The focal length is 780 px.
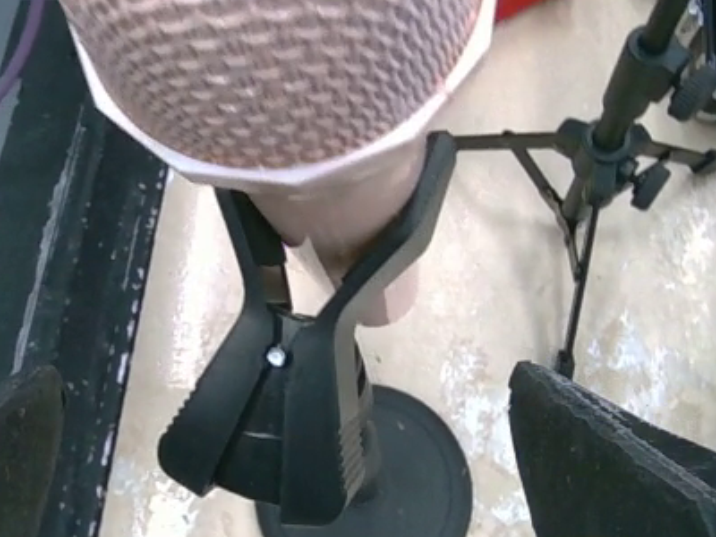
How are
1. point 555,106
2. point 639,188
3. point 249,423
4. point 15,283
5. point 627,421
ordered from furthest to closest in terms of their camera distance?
point 555,106 > point 15,283 > point 639,188 > point 249,423 > point 627,421

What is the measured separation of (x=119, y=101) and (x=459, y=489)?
0.333m

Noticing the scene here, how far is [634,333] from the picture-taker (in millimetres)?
427

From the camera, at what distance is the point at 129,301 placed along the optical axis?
0.444 meters

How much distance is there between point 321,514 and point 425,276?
0.306m

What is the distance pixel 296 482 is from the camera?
14.5cm

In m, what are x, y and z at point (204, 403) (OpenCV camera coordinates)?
(-0.030, 0.026, 0.148)

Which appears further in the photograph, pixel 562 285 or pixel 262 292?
pixel 562 285

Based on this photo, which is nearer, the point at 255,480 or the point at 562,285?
the point at 255,480

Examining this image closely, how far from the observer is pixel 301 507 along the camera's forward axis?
0.146m

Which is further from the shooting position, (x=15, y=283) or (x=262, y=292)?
(x=15, y=283)

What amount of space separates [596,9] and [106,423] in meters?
0.392

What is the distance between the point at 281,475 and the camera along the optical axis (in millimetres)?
146

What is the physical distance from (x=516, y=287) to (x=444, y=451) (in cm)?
10.3

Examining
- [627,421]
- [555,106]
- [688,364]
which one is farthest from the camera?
[555,106]

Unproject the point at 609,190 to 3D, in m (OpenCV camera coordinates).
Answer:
(0.114, -0.035, 0.368)

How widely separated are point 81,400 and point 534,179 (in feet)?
0.908

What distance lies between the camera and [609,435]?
0.111 m

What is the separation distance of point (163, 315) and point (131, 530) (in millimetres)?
120

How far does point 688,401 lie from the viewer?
41.2 centimetres

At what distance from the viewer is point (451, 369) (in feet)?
1.389

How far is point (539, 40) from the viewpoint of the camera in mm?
502

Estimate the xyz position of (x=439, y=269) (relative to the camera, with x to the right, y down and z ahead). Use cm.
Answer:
(4.5, 0.1, 44.6)
